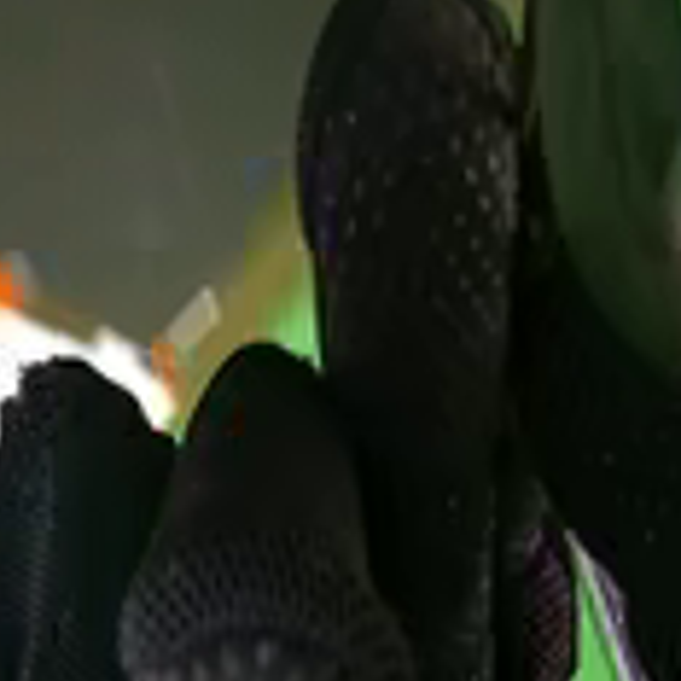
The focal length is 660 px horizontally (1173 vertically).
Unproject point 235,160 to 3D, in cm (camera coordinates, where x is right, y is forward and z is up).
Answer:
(-3.8, 24.0, 3.6)

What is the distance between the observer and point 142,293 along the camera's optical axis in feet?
0.844

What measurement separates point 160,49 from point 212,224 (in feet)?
0.315

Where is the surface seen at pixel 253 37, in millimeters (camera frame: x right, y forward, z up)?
(-26, 198, 50)

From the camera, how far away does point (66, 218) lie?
0.616 ft

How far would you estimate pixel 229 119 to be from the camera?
0.220 meters

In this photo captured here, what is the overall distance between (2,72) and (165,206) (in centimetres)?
8.9

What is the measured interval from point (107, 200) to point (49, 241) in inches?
0.70

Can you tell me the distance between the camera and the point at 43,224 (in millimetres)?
182

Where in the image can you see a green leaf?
(619, 107)

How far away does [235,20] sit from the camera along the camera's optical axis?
186mm

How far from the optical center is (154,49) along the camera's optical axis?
0.169 metres

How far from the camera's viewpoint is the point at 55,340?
231 mm

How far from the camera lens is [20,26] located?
0.442 ft
